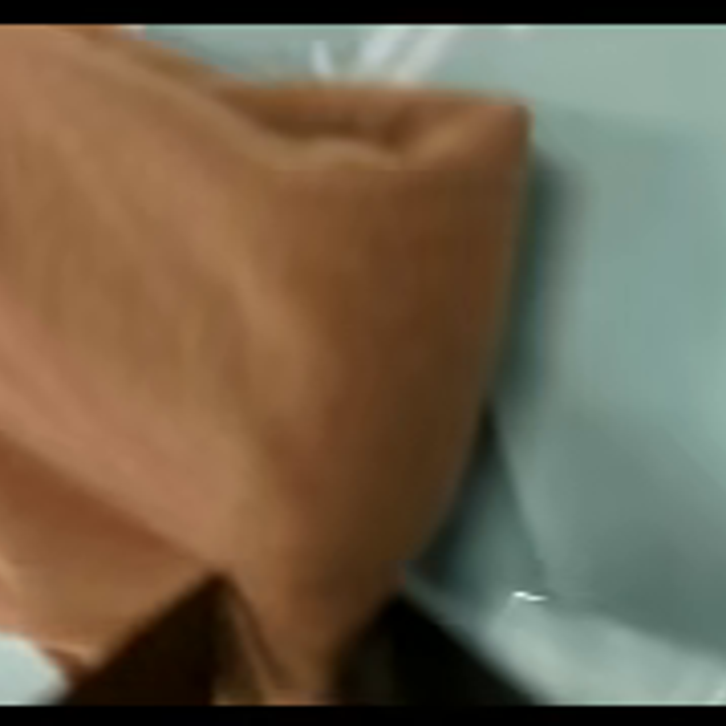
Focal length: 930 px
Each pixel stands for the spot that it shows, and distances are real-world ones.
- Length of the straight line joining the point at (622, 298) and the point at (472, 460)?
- I get 0.044 m.
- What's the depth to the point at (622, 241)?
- The camera is 0.116 m from the point at (622, 241).
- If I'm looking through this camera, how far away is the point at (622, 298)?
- The depth is 0.120 m.
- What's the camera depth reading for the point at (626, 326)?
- Depth: 0.121 m.
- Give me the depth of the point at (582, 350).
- The point at (582, 350) sits about 0.127 m away.
